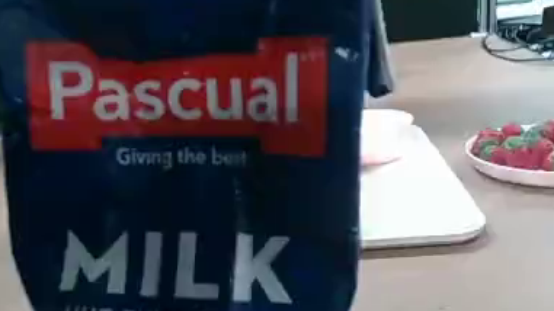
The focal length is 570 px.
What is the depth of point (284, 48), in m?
0.079
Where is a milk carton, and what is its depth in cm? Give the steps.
Position in the image: (191, 217)
Edges: (7, 209), (359, 183)
Size in the image = sqrt((359 - 7)^2 + (209 - 183)^2) = 353 px
True size ≈ 5.4 cm
Depth = focal length * true size / size in the image = 570 * 5.4 / 353 = 8.7 cm
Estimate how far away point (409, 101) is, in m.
1.009
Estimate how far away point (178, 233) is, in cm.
8.6
